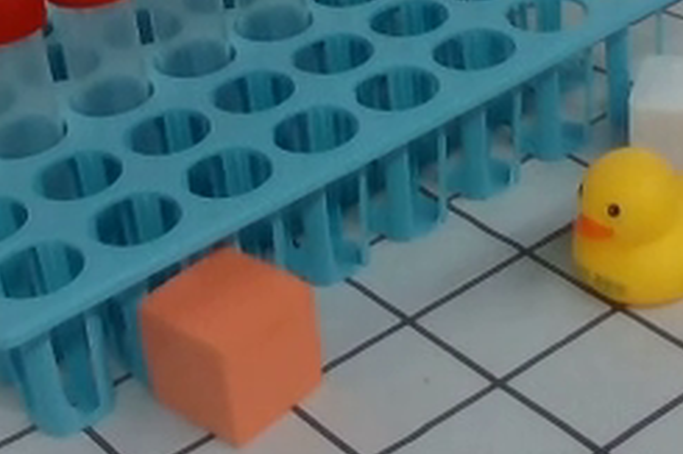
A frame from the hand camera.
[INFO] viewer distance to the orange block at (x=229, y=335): 0.44 m
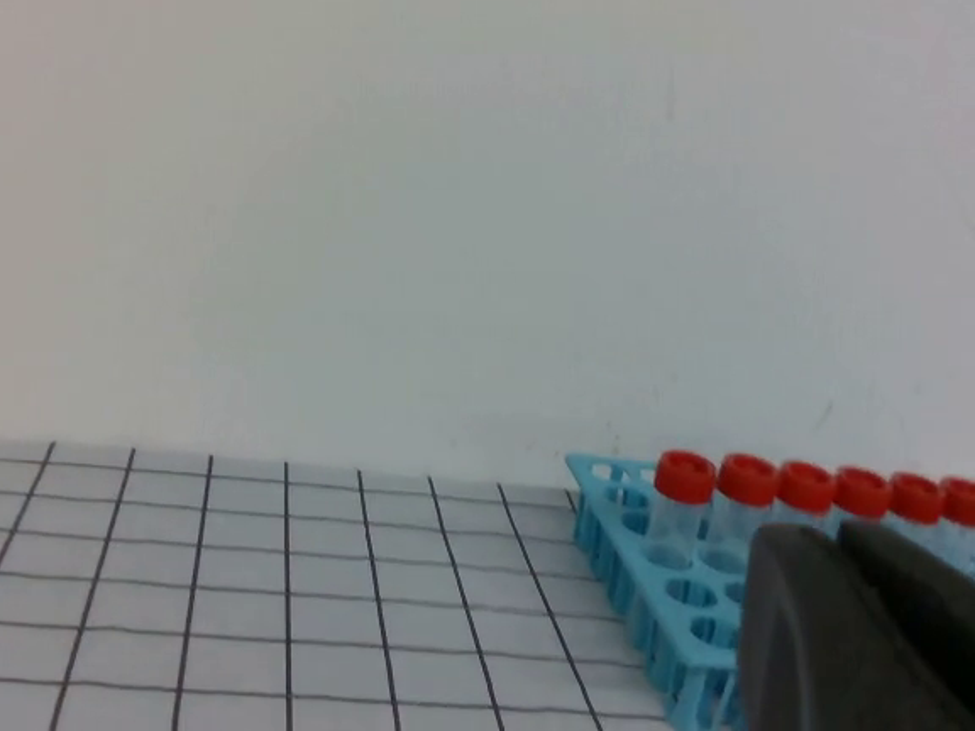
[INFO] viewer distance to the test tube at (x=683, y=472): 0.50 m
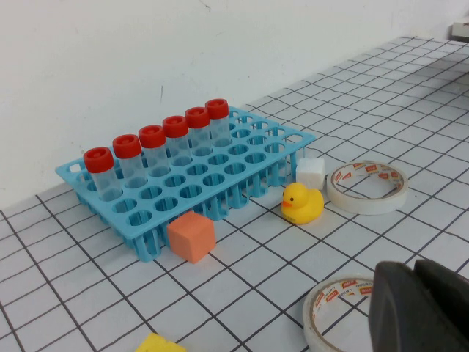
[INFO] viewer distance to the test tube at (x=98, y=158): 0.45 m
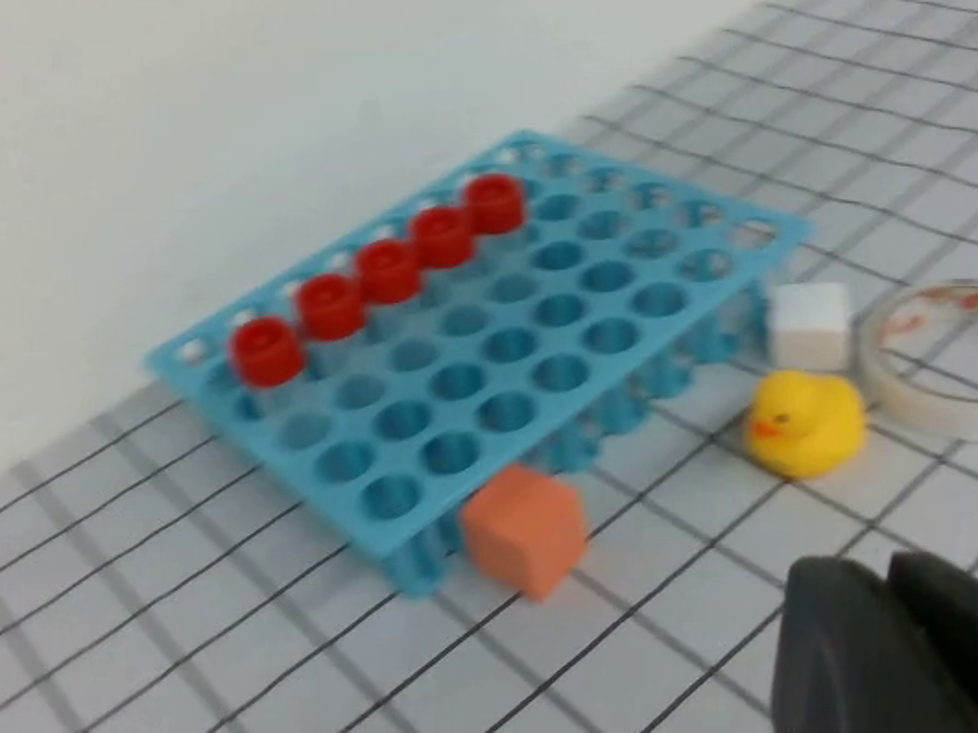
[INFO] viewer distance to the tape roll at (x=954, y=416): 0.46 m
